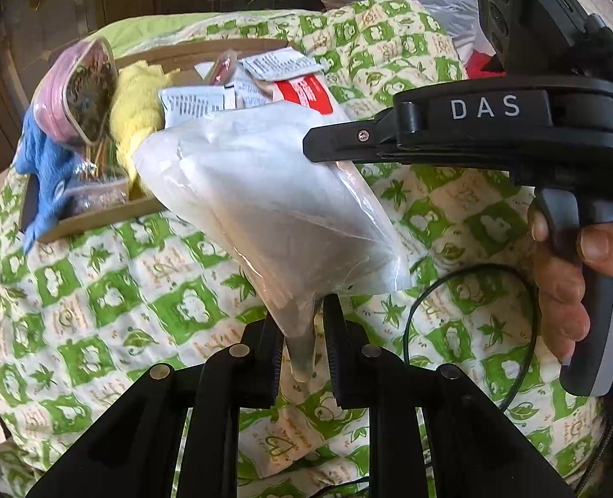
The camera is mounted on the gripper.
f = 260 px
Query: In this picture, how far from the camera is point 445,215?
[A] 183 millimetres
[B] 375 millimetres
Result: A
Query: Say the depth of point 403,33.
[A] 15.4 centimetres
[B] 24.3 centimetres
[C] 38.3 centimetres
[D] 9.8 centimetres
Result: B
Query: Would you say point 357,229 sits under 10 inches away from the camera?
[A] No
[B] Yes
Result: B
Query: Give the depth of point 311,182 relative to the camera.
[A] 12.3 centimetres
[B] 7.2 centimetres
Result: A
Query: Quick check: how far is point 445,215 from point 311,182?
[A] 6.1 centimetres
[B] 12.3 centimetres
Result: B
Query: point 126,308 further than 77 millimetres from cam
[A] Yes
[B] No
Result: A
